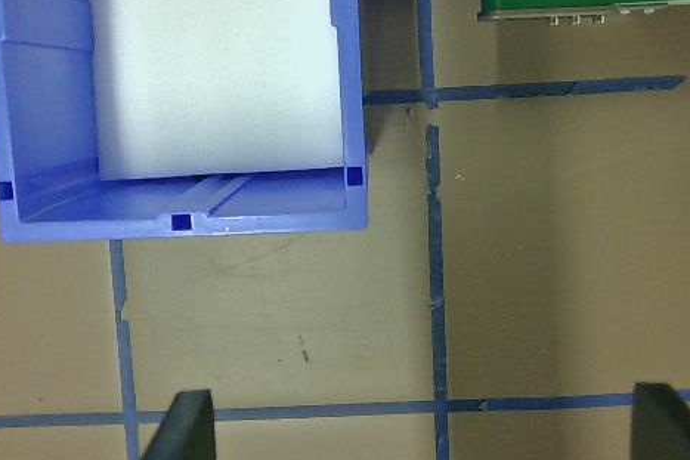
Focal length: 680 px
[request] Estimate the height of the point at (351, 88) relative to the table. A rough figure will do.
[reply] 13 centimetres
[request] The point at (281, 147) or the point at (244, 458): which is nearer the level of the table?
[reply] the point at (244, 458)
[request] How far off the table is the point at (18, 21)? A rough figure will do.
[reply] 12 centimetres
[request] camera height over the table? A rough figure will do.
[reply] 50 centimetres
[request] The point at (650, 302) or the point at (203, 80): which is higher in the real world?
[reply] the point at (203, 80)
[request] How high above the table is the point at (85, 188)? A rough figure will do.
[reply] 6 centimetres
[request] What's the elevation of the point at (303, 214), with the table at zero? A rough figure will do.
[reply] 14 centimetres
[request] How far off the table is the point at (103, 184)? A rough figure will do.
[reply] 4 centimetres
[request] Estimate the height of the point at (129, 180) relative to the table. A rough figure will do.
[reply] 4 centimetres
